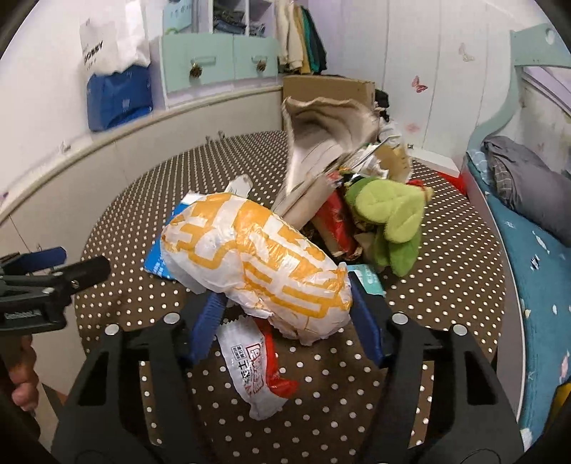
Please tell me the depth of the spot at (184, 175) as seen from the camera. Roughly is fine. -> 32 centimeters
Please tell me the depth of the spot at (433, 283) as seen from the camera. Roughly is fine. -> 16 centimeters
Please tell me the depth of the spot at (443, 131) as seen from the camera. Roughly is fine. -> 125 centimeters
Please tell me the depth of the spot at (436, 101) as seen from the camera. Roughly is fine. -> 115 centimeters
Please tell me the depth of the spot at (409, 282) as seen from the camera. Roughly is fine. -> 16 centimeters
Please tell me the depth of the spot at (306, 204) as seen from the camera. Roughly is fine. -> 13 centimeters
